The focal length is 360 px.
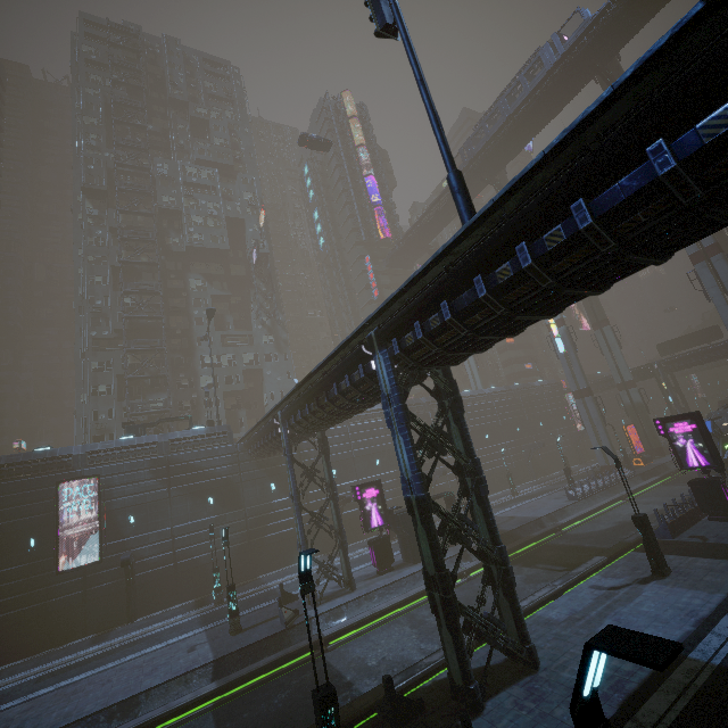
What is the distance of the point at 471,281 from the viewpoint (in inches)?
379

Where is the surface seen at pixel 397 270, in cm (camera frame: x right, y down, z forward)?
(648, -1811, 7025)

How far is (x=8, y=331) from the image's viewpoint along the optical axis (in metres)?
67.7

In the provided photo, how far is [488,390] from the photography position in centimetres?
5459

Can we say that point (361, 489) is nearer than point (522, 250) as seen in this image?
No

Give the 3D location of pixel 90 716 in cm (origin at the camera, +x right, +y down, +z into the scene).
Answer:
(-1150, 1479, 1530)

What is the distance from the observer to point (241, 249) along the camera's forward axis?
193 ft

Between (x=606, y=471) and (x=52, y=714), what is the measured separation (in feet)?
147

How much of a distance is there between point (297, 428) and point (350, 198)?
59.9 metres

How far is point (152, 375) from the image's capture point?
146 feet

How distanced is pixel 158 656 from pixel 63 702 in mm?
3989

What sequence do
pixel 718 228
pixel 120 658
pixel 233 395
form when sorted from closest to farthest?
1. pixel 718 228
2. pixel 120 658
3. pixel 233 395

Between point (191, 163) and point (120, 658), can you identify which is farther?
point (191, 163)

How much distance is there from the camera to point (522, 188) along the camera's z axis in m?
7.61

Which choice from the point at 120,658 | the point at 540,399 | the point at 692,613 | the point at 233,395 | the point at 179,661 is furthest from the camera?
the point at 540,399

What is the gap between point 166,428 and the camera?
44.3 m

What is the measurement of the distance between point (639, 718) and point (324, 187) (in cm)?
8048

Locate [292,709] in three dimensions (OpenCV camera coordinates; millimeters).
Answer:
(-2802, 13604, 14344)

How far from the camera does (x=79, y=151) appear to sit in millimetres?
55406

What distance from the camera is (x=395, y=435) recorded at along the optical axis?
1288 cm

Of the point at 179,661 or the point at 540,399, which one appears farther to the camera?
the point at 540,399

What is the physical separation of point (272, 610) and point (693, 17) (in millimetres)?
28865

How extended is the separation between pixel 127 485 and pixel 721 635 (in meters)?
36.3
